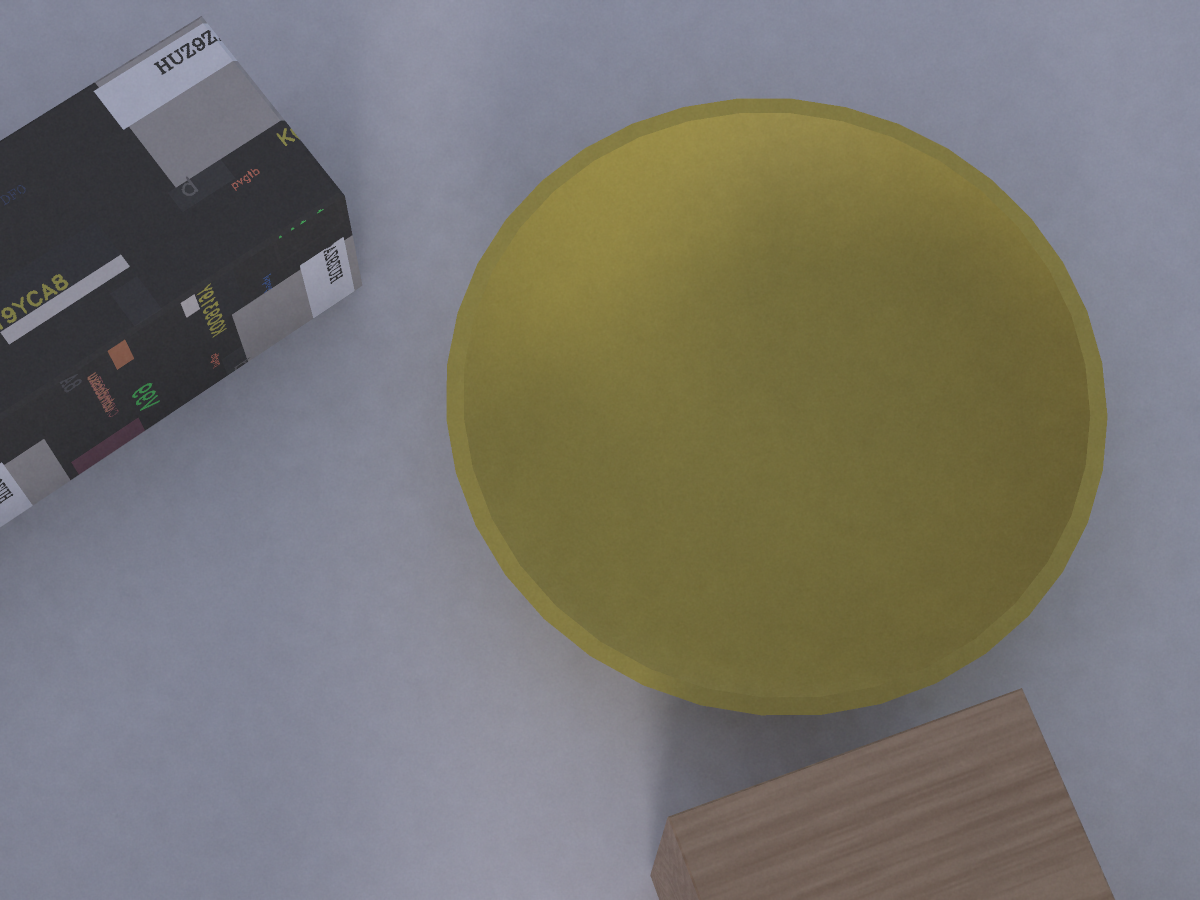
Is the bowl at (776, 406) in excess of 0.21 m from the lens?

Yes

Camera-to-point (559, 538) range? Answer in a sentence.

I'd estimate 0.374 m.

How far off is point (743, 334) from whoever took this picture? Answer in a sentence.

The depth is 0.396 m.

If I drew a straight line from the bowl at (776, 406) to point (559, 538), how long would it be? Tell me briefly.

Close to 0.049 m.

Tell me the distance between point (377, 334) and point (811, 757). Tell me briefly.

roughly 0.111 m

Give me the direct distance from point (1187, 584) to point (6, 458). Tell me briefly.

Around 0.209 m, point to point.

